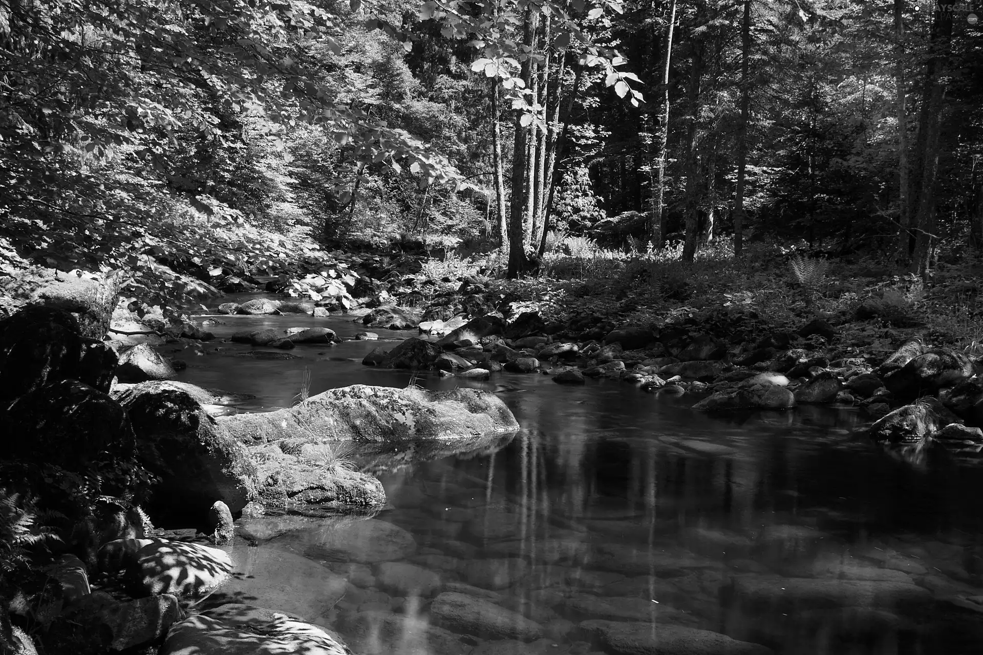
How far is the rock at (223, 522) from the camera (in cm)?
540.2
